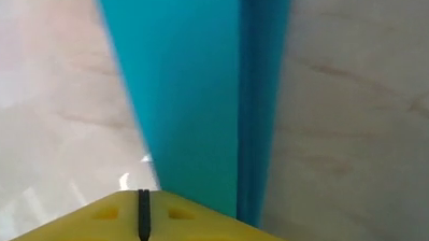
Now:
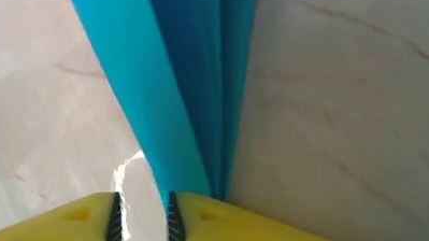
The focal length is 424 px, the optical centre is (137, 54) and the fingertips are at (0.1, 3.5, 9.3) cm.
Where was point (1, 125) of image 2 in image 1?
[2, 153]
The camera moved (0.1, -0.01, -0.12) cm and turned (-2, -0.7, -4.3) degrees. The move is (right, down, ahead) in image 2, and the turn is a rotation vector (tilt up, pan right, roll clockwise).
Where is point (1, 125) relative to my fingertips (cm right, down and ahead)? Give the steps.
Match in image 1: (2, 153)
Lens distortion: small
Corrected for the turn = (2, 153) rotated by (2, 0.7, 4.3) degrees = (2, 127)
Shift in y = 127 - 125 = 2 px, too small to triangulate
Depth by eye ≈ 17.2 cm
Right of the camera = (x - centre x) × depth / focal length = (1 - 137) × 17.2 / 424 = -5.5 cm
Down from the camera = (y - centre y) × depth / focal length = (125 - 54) × 17.2 / 424 = 2.9 cm
Offset = (right, down, depth) - fingertips = (-5.5, 2.9, 17.2) - (0.1, 3.5, 9.3) = (-5.6, -0.6, 7.9) cm
Would the fingertips close on that exact spot? no
